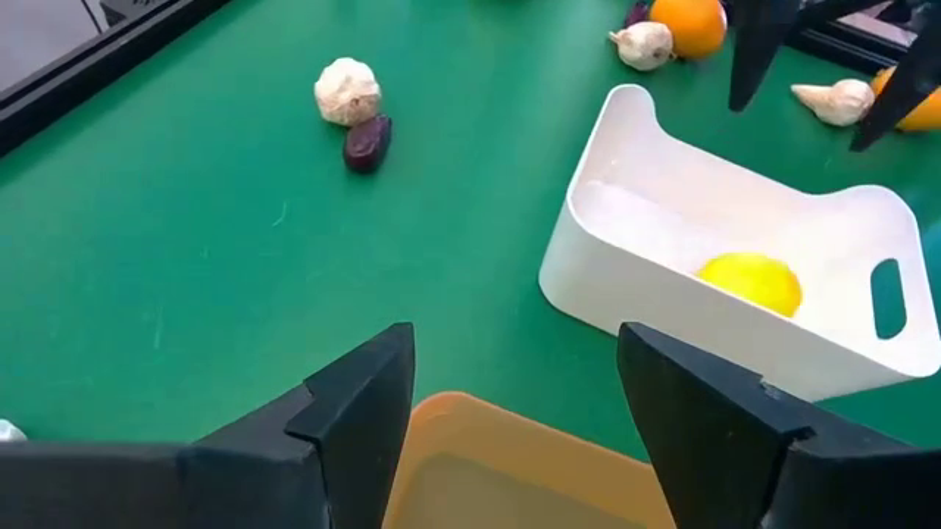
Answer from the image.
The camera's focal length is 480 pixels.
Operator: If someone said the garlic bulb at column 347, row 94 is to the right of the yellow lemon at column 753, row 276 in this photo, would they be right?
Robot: no
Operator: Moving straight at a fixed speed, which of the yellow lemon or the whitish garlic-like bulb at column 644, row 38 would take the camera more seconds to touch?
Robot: the whitish garlic-like bulb
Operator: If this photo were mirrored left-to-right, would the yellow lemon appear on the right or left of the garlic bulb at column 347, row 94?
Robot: left
